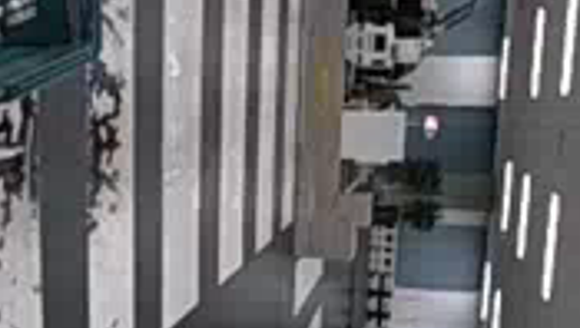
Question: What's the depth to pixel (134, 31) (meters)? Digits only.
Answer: 2.82

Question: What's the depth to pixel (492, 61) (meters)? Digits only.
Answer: 14.55

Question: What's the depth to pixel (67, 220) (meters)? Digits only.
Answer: 2.33

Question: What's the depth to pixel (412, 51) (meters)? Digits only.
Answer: 9.95

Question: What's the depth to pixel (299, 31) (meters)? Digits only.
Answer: 6.47

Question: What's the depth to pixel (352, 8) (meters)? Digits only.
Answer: 9.25

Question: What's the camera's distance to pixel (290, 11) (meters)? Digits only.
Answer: 5.95

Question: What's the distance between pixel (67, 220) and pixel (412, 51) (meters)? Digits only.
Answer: 8.15

